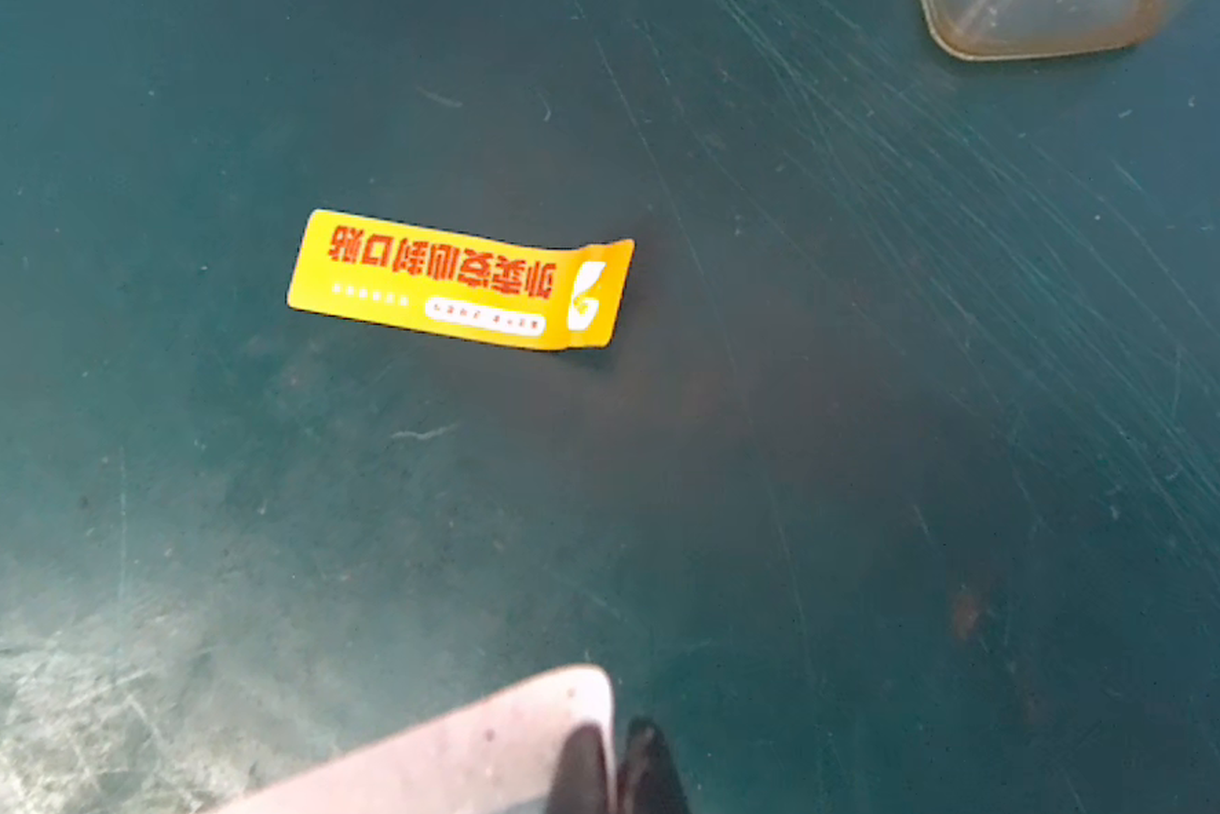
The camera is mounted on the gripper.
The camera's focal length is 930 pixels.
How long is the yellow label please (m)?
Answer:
0.073 metres
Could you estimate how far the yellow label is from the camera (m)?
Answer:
0.204 metres
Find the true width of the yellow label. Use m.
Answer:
0.021 metres
